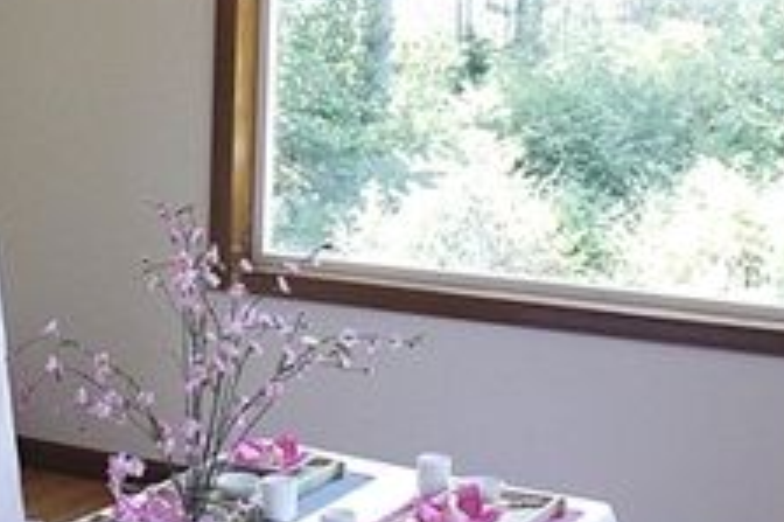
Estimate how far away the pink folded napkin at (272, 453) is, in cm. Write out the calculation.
Edges: (232, 458), (305, 453)
Physical size ≈ 12.0 cm
Apparent size = √((305 − 232)² + (458 − 453)²) = 73 px
Focal length ≈ 2070 px
Depth = focal length × physical size ÷ apparent size = 2070 × 12.0 ÷ 73 = 340.3 cm
